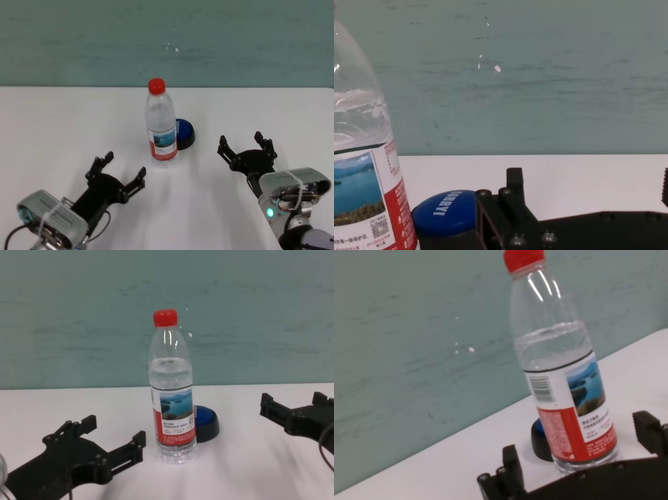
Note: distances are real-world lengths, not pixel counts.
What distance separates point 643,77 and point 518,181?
0.34 metres

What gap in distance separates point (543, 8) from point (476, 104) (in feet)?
0.52

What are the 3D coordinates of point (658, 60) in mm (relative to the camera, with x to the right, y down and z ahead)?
(185, -76, 436)

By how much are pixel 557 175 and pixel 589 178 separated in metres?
0.04

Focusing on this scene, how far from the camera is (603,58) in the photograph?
45.2cm

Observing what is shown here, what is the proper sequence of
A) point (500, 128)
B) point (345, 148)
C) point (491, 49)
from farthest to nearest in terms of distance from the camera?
point (500, 128) → point (491, 49) → point (345, 148)

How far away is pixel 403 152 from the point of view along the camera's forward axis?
581 millimetres

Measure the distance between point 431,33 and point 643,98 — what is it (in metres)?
0.29

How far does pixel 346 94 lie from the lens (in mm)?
225

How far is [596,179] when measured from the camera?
0.41m

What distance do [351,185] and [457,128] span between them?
32.0 centimetres

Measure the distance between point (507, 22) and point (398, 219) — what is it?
303 mm

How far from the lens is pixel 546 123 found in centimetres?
50.1

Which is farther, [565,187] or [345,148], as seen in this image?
[565,187]

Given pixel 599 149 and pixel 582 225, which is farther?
pixel 599 149

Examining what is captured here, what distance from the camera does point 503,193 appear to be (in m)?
0.14

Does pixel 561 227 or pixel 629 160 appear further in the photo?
pixel 629 160

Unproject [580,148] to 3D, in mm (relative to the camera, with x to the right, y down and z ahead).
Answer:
(107, 32, 499)

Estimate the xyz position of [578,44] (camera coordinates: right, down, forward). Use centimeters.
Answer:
(9.6, -9.8, 45.4)

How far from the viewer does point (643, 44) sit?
17.09 inches

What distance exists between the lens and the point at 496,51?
0.49m

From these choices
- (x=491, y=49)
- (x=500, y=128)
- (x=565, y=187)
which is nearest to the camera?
(x=565, y=187)

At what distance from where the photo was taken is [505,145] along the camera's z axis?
52.8 cm
